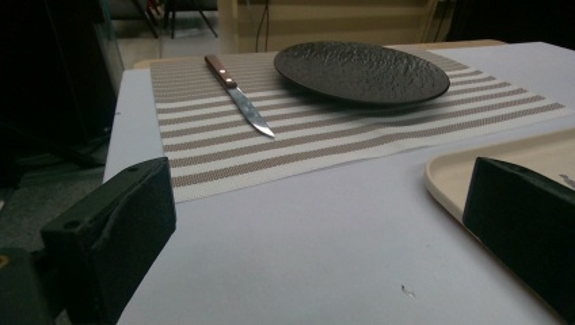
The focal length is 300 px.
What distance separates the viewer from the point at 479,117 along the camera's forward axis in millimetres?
318

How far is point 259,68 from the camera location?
400mm

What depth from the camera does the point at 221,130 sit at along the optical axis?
26.6cm

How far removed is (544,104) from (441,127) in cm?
17.5

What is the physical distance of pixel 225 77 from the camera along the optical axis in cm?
33.8

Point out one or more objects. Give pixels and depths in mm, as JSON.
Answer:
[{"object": "plate", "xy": [361, 72], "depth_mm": 383}, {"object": "knife", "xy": [239, 98], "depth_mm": 309}]

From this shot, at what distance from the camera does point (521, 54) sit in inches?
21.04

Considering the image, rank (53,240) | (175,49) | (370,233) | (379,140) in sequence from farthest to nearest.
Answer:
(175,49) > (379,140) > (370,233) > (53,240)

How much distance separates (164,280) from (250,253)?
45 millimetres

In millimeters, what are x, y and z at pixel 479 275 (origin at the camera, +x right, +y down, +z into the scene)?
(105, 62, 160)

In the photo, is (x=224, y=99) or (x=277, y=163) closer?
(x=277, y=163)

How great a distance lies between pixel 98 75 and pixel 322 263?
1407 mm

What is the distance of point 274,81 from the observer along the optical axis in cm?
36.4

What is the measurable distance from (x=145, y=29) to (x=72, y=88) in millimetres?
2357

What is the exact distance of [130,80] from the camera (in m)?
0.346

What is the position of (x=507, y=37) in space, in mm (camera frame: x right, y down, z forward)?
(884, -505, 1171)

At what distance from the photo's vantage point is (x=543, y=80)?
0.430 meters

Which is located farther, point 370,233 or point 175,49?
point 175,49
